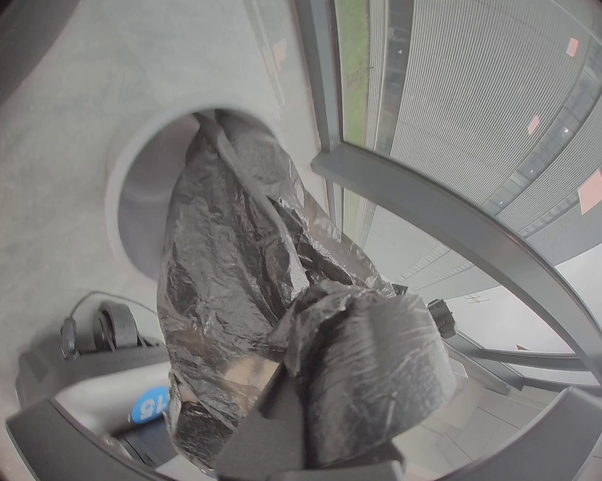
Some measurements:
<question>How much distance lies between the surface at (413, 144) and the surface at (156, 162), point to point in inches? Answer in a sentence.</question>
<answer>They're about 26.6 inches apart.</answer>
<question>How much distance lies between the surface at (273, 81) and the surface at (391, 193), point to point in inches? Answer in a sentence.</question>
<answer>They're about 18.4 inches apart.</answer>
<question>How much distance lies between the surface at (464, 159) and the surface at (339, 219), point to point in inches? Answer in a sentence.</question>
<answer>They're about 33.1 inches apart.</answer>
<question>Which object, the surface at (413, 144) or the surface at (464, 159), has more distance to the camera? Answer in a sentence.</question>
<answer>The surface at (413, 144) is more distant.</answer>
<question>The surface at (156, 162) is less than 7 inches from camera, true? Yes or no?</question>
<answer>no</answer>
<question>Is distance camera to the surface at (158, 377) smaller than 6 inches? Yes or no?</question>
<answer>no</answer>
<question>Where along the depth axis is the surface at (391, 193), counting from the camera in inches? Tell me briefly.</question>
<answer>Roughly 22.1 inches.</answer>
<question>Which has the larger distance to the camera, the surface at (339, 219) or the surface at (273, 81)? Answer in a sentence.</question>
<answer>The surface at (339, 219) is further.</answer>
